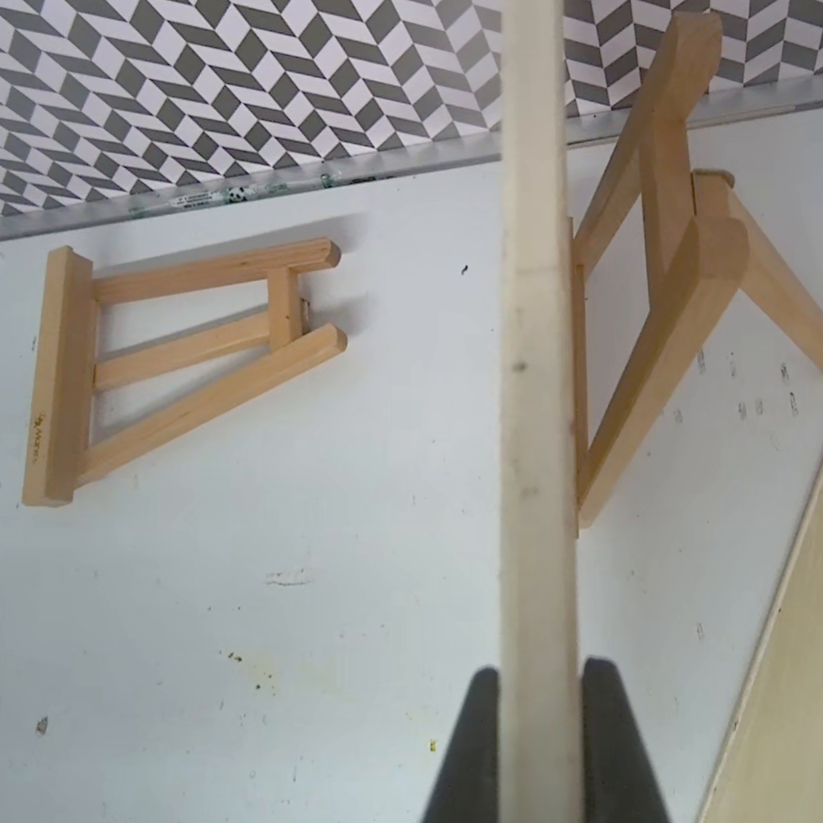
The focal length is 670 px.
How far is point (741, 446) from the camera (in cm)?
41.5
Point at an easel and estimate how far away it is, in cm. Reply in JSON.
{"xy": [65, 462], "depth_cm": 49.6}
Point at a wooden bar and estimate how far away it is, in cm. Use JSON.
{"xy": [158, 359], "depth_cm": 52.9}
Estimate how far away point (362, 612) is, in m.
0.437
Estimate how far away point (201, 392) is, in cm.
49.7
